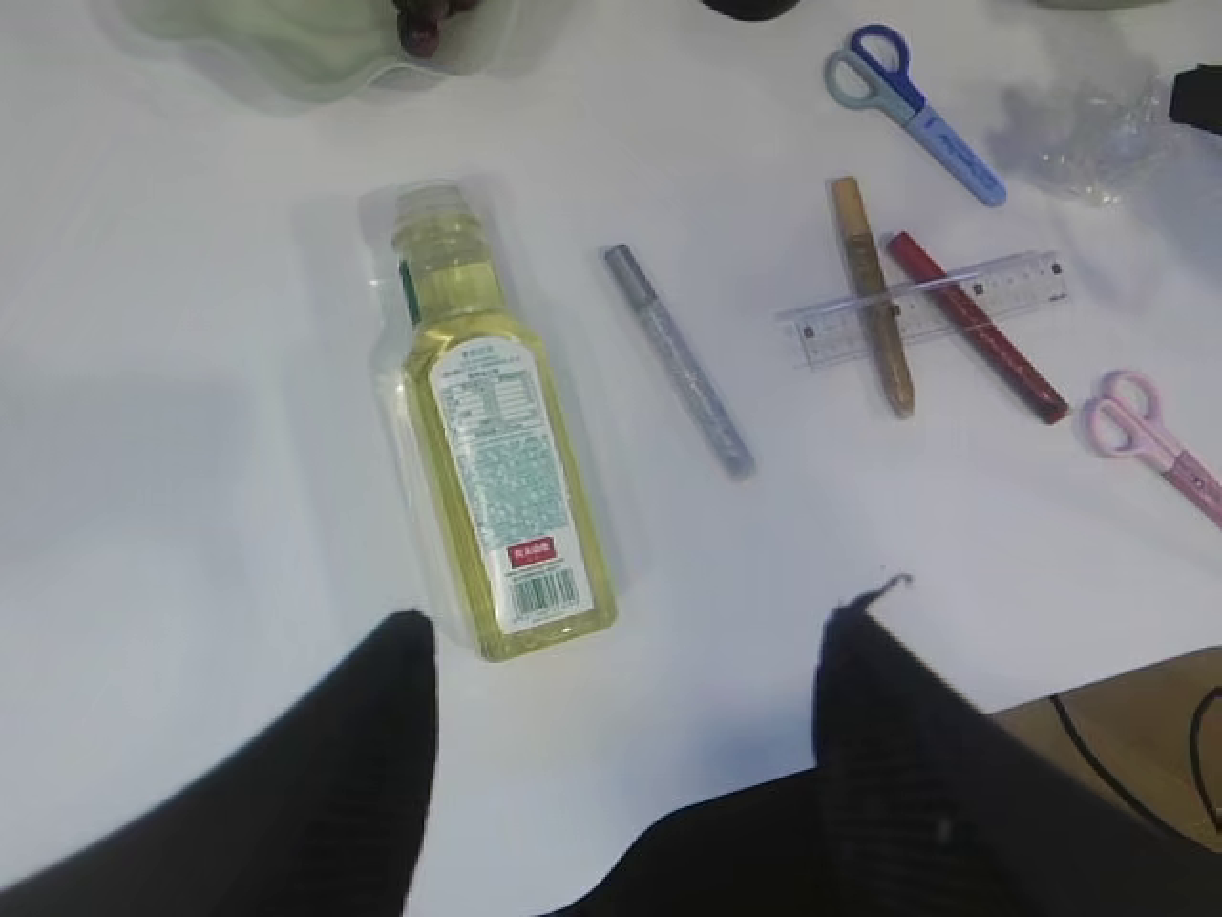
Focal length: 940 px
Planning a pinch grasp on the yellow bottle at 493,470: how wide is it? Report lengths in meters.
~0.059 m
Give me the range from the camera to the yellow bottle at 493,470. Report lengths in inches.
~14.7 in
